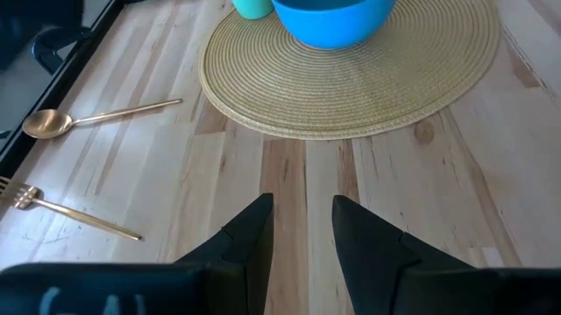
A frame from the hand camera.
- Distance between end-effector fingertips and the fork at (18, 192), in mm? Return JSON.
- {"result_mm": 388}
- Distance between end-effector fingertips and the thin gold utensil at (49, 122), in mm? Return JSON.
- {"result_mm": 420}
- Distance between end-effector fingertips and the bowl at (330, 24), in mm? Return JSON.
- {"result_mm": 253}
